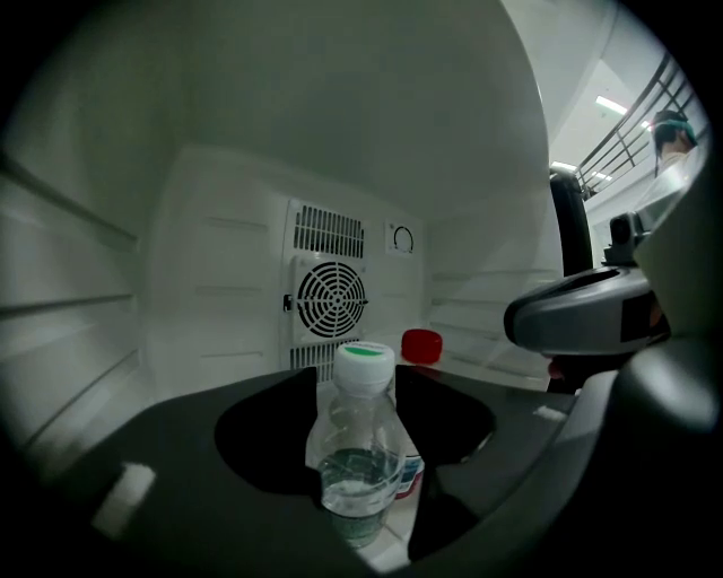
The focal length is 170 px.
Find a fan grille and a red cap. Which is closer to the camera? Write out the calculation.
Fan grille: at (331, 299), depth ≈ 17.7 cm
Red cap: at (423, 346), depth ≈ 12.2 cm
Depths: 12.2 < 17.7
Closer to the camera: red cap
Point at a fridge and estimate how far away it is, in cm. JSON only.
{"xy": [225, 271], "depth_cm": 12.7}
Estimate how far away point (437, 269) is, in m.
0.263
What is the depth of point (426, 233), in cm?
27.5
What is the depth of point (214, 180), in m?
0.113
